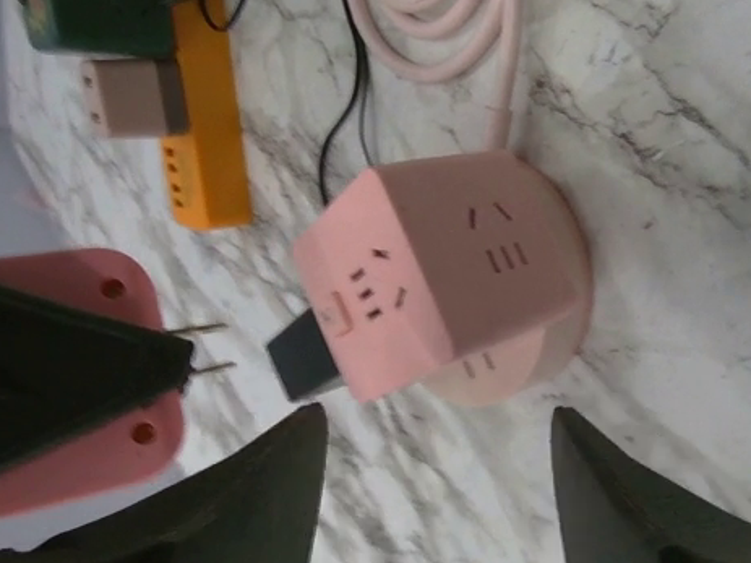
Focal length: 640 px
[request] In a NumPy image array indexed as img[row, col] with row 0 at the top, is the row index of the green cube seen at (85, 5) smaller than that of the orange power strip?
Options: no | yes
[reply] yes
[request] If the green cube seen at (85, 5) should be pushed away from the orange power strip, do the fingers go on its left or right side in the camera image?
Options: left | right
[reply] right
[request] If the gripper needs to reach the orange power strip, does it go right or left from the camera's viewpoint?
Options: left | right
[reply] left
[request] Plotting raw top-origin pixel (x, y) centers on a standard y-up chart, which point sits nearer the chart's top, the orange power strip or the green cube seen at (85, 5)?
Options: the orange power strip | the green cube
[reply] the orange power strip
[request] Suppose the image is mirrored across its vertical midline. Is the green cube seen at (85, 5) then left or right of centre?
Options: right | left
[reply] right
